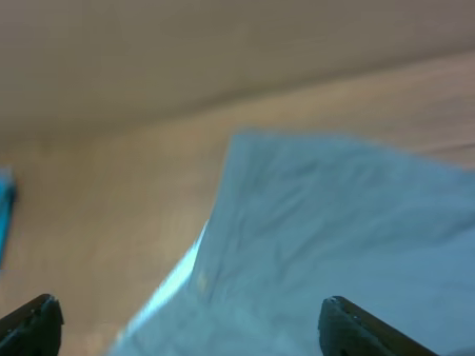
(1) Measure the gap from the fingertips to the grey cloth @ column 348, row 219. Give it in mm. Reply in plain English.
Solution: 431 mm, roughly.
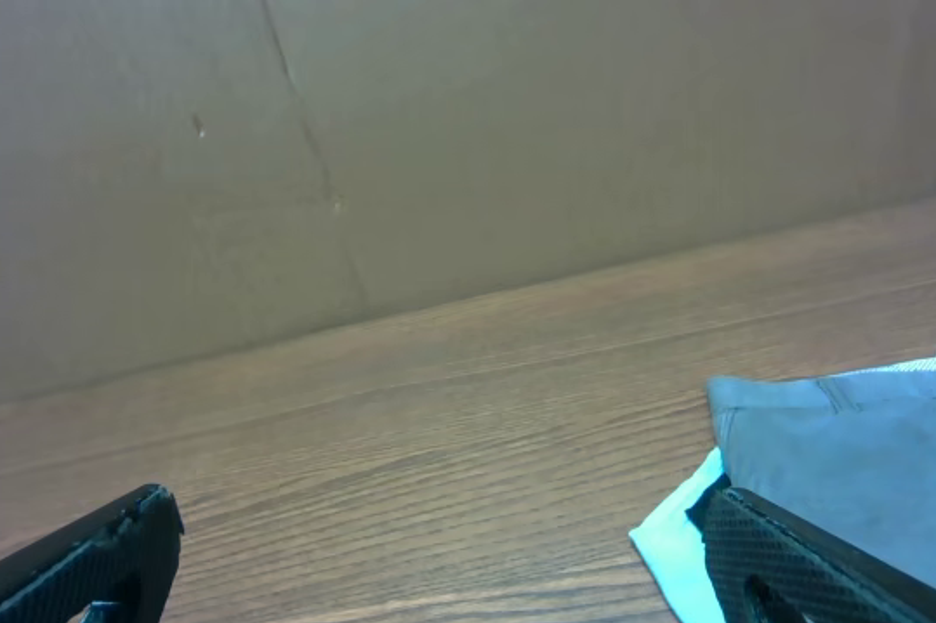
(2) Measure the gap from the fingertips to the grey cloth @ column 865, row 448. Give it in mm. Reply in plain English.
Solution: 324 mm, roughly.
